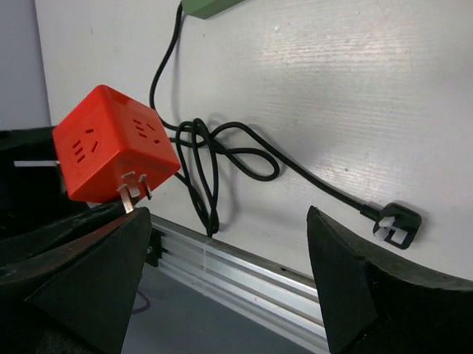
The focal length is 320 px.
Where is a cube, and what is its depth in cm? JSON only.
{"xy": [113, 153], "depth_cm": 19.9}
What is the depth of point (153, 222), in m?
0.566
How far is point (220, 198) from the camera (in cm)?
45.4
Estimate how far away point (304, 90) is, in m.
0.343
